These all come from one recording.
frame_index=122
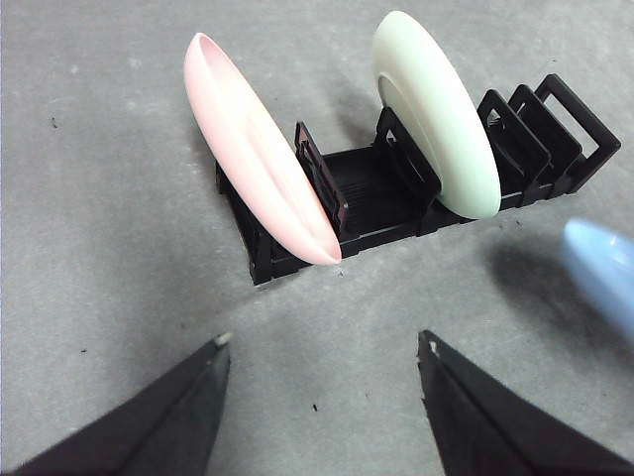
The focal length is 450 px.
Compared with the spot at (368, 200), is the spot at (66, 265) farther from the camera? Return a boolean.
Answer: False
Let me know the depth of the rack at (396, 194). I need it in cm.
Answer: From the lens, the rack at (396, 194) is about 46.9 centimetres away.
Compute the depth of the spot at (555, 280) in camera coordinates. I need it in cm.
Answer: The depth of the spot at (555, 280) is 45.2 centimetres.
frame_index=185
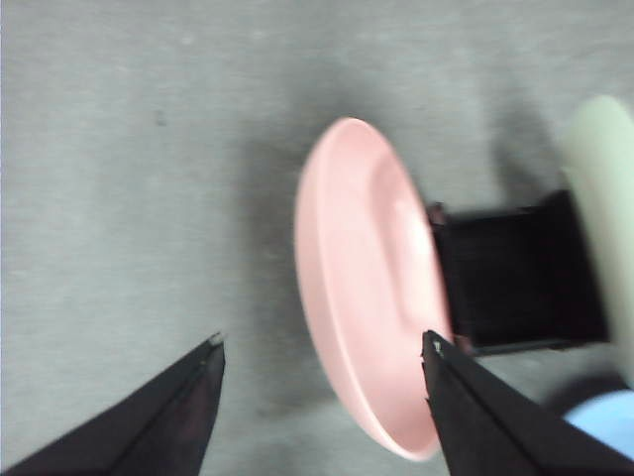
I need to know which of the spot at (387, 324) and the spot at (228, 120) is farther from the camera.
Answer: In terms of distance to the camera, between the spot at (387, 324) and the spot at (228, 120) the larger belongs to the spot at (228, 120).
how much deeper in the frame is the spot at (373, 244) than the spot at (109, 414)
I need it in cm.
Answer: The difference in camera distance, the spot at (373, 244) minus the spot at (109, 414), is 24.5 centimetres.
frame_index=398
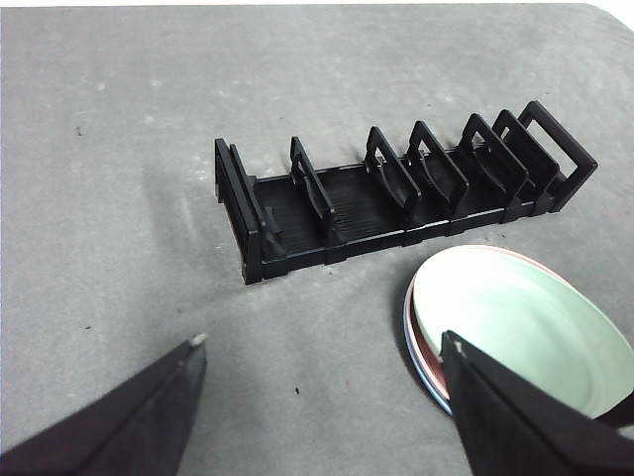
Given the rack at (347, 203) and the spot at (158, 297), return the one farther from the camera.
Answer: Checking the rack at (347, 203) against the spot at (158, 297), the farther from the camera turns out to be the rack at (347, 203).
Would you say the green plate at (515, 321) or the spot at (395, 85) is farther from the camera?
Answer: Of the green plate at (515, 321) and the spot at (395, 85), the more distant from the viewpoint is the spot at (395, 85).
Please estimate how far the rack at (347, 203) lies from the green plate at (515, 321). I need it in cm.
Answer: The distance from the rack at (347, 203) to the green plate at (515, 321) is 21.0 centimetres.
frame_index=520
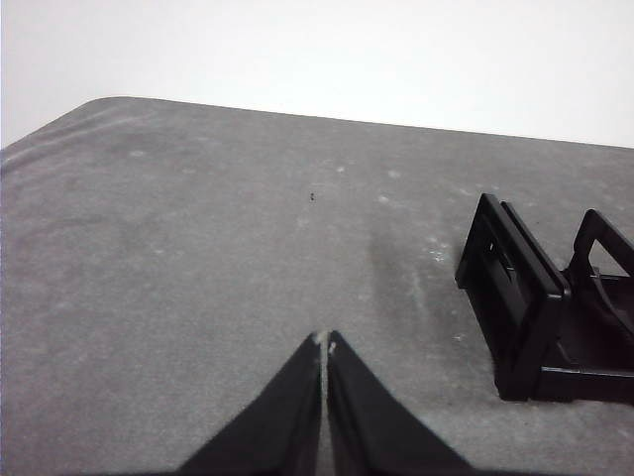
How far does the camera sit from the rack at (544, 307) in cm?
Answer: Along the camera's viewing axis, the rack at (544, 307) is 23.2 centimetres out.
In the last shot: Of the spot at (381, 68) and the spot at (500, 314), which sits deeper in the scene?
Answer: Of the two, the spot at (381, 68) and the spot at (500, 314), the farther is the spot at (381, 68).
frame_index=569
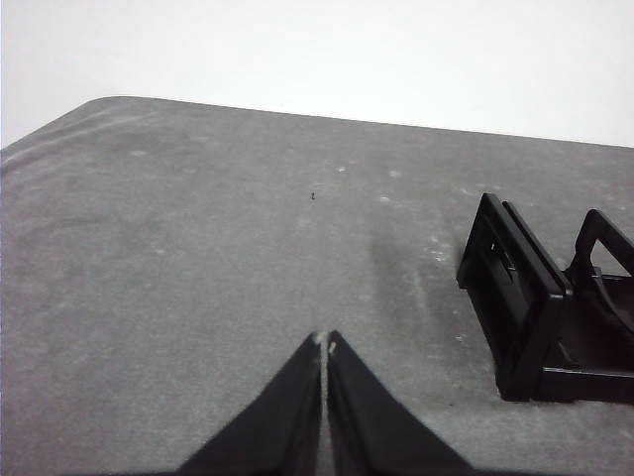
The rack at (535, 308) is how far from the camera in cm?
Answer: The rack at (535, 308) lies at roughly 24.0 centimetres from the camera.
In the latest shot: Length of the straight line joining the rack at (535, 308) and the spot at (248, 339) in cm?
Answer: Between the rack at (535, 308) and the spot at (248, 339), the distance is 17.1 centimetres.
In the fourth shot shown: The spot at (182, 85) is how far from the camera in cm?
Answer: The spot at (182, 85) sits 69.3 centimetres from the camera.
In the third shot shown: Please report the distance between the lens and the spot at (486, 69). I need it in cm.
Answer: The depth of the spot at (486, 69) is 74.2 centimetres.
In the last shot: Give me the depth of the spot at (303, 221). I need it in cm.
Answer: The spot at (303, 221) lies at roughly 42.4 centimetres from the camera.
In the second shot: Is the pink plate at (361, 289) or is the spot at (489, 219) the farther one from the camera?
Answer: Looking at the pink plate at (361, 289) and the spot at (489, 219), the one further back is the spot at (489, 219).
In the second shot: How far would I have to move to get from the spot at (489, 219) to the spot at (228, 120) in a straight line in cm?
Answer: In the real scene, the spot at (489, 219) and the spot at (228, 120) are separated by 24.5 centimetres, point to point.
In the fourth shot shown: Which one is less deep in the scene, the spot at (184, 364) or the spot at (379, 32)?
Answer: Out of the spot at (184, 364) and the spot at (379, 32), closest to the camera is the spot at (184, 364).
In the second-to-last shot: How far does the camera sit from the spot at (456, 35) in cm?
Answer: The spot at (456, 35) is at a depth of 63.2 centimetres.
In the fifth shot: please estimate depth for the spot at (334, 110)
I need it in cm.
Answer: From where the picture was taken, the spot at (334, 110) is about 69.8 centimetres away.
